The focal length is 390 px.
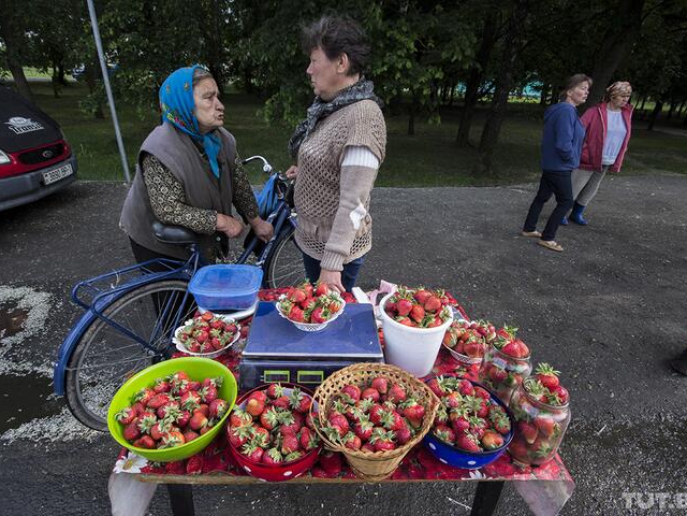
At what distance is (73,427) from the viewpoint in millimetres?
2453

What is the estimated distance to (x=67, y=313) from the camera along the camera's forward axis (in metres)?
3.51

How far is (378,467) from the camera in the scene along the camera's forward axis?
1.20 meters

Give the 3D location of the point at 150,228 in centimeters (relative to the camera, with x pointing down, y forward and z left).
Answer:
(-18, 229, 116)

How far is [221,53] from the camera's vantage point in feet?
33.5

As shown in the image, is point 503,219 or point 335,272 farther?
point 503,219

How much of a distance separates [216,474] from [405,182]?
839 centimetres

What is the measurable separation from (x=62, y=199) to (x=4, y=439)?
500 cm

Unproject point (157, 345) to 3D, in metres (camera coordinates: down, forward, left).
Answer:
(0.56, 2.45, 1.20)

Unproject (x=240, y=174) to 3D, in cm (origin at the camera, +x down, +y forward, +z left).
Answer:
(-59, 272, 73)

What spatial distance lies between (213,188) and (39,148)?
4.06m

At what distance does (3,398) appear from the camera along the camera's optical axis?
104 inches

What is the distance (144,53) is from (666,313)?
9703mm

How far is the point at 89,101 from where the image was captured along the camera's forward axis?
8.47m

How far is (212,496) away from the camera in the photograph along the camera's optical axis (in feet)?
6.93

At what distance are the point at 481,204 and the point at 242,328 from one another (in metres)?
6.23

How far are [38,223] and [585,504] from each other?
262 inches

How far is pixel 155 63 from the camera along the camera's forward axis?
314 inches

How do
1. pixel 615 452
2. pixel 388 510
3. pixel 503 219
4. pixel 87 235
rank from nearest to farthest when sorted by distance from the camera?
pixel 388 510, pixel 615 452, pixel 87 235, pixel 503 219

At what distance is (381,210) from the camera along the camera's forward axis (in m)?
6.60

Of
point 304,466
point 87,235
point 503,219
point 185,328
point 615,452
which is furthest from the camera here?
point 503,219

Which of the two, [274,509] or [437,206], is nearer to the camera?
[274,509]

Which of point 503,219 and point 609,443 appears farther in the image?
point 503,219
